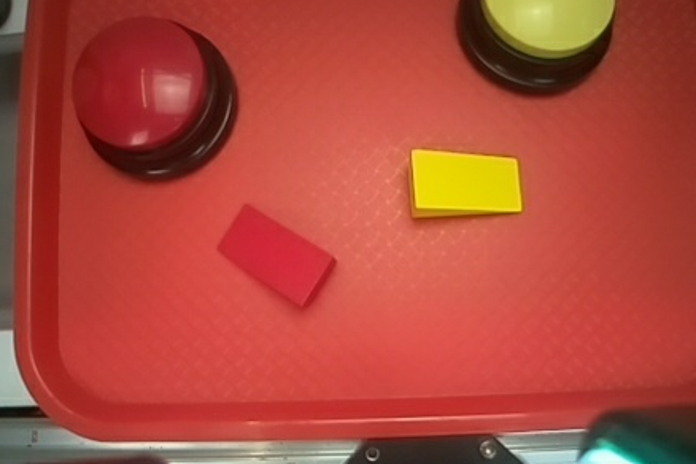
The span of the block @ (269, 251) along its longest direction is 60 mm.
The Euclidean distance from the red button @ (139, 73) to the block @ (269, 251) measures 110 mm.
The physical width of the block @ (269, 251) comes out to 32 mm.
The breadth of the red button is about 68 mm.
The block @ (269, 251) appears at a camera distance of 283 mm.
